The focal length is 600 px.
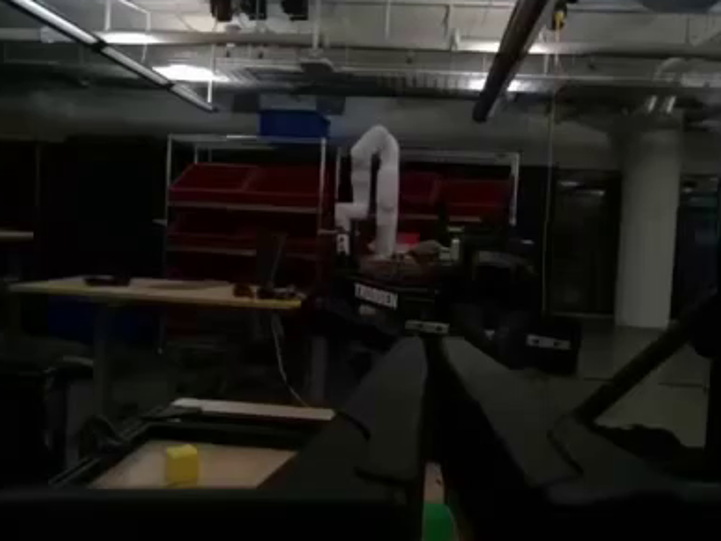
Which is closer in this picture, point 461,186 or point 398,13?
point 461,186

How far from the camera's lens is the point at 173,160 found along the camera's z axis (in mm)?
3997

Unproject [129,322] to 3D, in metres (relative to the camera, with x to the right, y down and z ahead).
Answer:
(-1.460, 0.329, 3.846)

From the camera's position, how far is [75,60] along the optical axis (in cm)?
475.1

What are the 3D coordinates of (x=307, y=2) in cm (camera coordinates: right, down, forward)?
(-38.0, -193.1, 432.3)

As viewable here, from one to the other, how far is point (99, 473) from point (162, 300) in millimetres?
2314

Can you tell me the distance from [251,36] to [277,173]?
4.281 ft

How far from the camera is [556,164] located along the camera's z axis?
5.012 meters

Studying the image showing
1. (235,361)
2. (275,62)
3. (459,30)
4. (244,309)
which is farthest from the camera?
(275,62)

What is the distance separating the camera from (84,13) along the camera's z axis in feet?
13.815

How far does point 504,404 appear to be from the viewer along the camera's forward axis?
0.077 meters

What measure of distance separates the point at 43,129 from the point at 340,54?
241.0cm

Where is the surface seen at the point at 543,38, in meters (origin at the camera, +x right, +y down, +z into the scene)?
(1.319, -1.672, 4.258)

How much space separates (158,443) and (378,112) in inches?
179.90

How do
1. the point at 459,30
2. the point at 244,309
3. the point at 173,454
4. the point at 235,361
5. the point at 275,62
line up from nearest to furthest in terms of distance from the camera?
the point at 173,454
the point at 244,309
the point at 235,361
the point at 459,30
the point at 275,62

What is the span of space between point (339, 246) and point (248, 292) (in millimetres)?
627

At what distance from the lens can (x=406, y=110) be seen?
16.585 feet

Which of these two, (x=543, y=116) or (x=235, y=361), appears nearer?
(x=235, y=361)

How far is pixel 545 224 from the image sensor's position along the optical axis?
487.4 centimetres

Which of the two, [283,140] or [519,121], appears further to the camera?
[519,121]

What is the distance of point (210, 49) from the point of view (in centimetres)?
476.5

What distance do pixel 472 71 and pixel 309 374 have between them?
281.9 centimetres

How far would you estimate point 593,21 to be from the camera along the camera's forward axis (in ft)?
13.677
